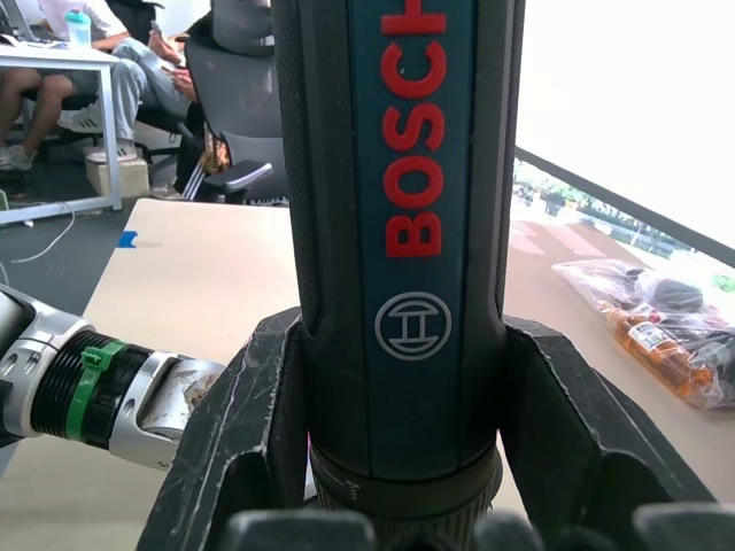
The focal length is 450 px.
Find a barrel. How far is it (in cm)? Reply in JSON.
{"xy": [401, 229], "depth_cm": 6.3}
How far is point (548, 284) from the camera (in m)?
0.611
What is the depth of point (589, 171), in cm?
99.3
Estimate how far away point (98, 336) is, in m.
0.239
